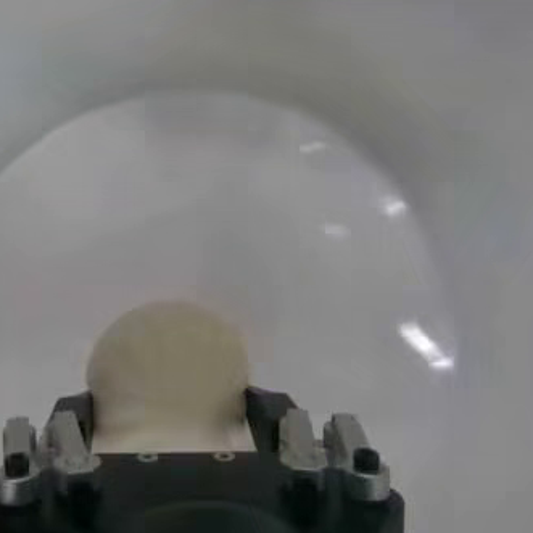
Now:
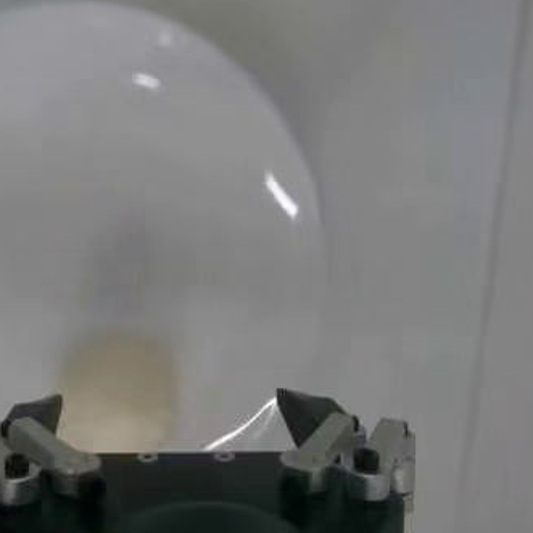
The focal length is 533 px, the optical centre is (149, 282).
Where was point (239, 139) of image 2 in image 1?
[356, 229]
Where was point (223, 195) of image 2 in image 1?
[337, 291]
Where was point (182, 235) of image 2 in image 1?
[291, 336]
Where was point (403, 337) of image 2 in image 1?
out of view
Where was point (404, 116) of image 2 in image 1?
out of view
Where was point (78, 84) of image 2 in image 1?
[179, 179]
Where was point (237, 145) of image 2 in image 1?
[354, 236]
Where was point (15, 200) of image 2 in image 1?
[111, 305]
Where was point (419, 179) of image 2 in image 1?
out of view
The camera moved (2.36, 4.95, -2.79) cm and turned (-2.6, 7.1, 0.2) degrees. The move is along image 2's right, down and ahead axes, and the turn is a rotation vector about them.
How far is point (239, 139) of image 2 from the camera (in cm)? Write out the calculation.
In image 1: (356, 229)
Lens distortion: small
With the camera's turn undone = (356, 229) rotated by (2.6, -7.1, -0.2) degrees = (284, 206)
Shift in y = 206 - 139 = 67 px
Pixels from centre = 206 - 282 = -76 px
Depth = (focal length * move down - pixels from centre * move ahead) / shift = (533 * 4.95 - (-76) * (-2.79)) / 67 = (2638.35 - 212.04) / 67 = 2426.31 / 67 = 36.2 cm
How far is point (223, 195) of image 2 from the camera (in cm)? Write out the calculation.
In image 1: (337, 291)
Lens distortion: small
With the camera's turn undone = (337, 291) rotated by (2.6, -7.1, -0.2) degrees = (266, 266)
Shift in y = 266 - 195 = 71 px
Pixels from centre = 266 - 282 = -16 px
Depth = (focal length * move down - pixels from centre * move ahead) / shift = (533 * 4.95 - (-16) * (-2.79)) / 71 = (2638.35 - 44.64) / 71 = 2593.71 / 71 = 36.5 cm
